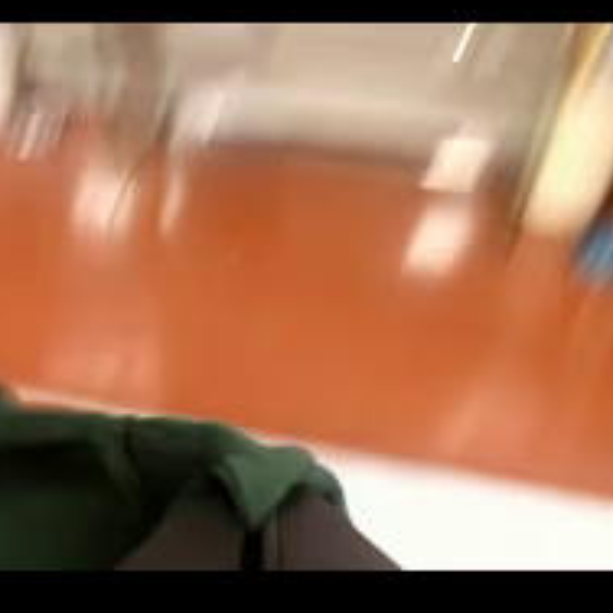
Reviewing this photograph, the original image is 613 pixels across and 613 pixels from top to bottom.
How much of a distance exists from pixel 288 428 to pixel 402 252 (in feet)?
1.034

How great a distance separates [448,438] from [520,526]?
0.115m

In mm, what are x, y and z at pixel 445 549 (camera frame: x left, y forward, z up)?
(-135, 734, -238)

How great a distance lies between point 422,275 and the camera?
0.986 m

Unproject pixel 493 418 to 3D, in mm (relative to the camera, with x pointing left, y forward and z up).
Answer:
(-208, 845, -126)

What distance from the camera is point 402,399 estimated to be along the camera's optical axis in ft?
2.794

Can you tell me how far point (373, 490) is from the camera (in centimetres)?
77.7

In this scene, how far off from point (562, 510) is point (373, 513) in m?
0.193

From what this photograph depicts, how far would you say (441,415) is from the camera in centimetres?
84.2

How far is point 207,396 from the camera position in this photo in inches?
32.53

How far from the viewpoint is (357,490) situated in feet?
2.543

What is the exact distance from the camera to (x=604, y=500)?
78.8 centimetres

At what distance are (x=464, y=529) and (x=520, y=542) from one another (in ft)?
0.176

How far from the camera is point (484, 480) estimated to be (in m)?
0.797

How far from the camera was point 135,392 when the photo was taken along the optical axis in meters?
0.815

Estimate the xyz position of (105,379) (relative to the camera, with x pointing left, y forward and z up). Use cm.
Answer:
(22.6, 82.6, -8.3)
